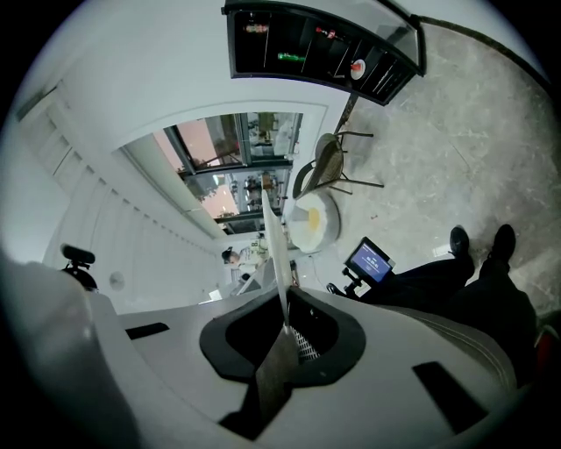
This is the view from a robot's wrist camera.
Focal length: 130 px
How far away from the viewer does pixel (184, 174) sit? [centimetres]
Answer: I'd estimate 161.0 centimetres.
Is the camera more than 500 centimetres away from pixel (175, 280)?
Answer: No
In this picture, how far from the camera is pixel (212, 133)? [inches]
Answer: 49.3 inches, roughly.
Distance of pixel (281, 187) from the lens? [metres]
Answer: Estimated at 2.530 metres.
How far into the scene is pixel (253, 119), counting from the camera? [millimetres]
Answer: It's roughly 1258 millimetres from the lens.
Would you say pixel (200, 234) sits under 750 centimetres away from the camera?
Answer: Yes
